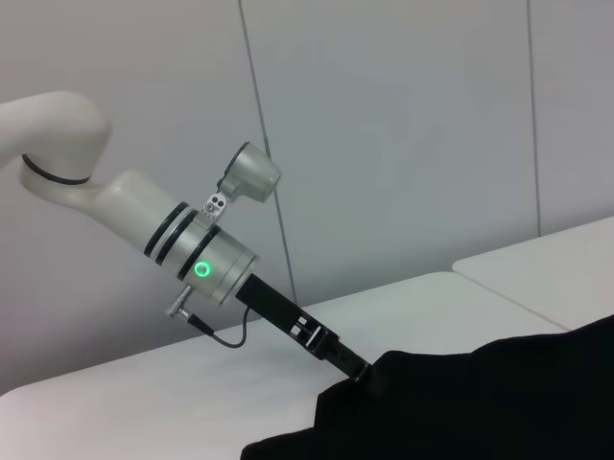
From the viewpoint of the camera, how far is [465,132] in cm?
82.6

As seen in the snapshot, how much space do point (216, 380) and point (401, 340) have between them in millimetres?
203

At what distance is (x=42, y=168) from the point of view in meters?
0.455

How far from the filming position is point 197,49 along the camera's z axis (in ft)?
2.356

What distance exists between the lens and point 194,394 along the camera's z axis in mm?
595

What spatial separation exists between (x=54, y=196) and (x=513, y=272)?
0.556 metres

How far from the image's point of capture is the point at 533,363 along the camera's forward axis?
1.755 feet

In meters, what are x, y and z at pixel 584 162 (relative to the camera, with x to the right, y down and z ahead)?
(0.409, -0.105, 0.882)

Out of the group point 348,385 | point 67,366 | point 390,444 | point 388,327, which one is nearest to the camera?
point 390,444

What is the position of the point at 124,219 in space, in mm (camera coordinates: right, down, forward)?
(-153, -10, 474)

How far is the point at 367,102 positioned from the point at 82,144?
43.0 cm

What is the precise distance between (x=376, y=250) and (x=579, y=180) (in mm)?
332

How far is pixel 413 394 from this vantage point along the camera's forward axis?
1.691 ft

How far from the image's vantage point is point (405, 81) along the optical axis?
785mm

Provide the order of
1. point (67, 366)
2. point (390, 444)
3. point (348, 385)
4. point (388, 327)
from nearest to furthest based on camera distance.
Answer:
point (390, 444), point (348, 385), point (388, 327), point (67, 366)

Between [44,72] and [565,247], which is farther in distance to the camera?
[565,247]

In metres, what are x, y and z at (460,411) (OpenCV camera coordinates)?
(0.123, 0.149, 0.484)

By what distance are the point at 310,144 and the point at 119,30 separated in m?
0.271

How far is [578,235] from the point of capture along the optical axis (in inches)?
33.25

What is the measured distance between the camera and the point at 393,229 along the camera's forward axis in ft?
2.773

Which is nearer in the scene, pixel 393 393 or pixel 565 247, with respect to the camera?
pixel 393 393

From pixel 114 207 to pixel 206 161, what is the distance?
0.299 m
